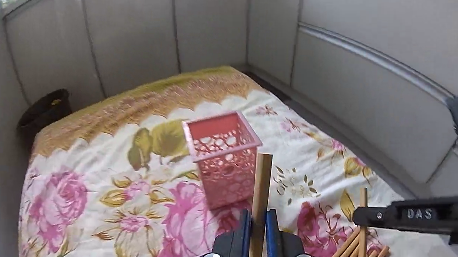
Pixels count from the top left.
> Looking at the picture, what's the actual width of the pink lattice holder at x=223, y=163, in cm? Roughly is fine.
7 centimeters
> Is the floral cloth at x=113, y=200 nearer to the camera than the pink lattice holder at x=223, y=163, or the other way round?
The pink lattice holder
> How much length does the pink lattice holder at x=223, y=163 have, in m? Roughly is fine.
0.12 meters
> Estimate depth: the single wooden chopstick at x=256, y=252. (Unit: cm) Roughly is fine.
12 centimeters
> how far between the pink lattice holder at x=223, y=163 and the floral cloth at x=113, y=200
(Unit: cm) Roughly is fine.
20 centimeters
